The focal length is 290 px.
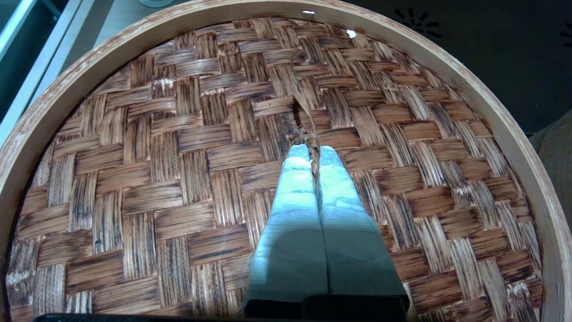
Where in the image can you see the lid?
(156, 179)

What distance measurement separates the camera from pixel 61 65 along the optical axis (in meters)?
0.333

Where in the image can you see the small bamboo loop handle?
[313,141]

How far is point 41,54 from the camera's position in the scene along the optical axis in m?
0.342

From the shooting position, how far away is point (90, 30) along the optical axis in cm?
36.5

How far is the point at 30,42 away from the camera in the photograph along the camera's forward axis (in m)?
0.337

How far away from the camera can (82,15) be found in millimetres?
365
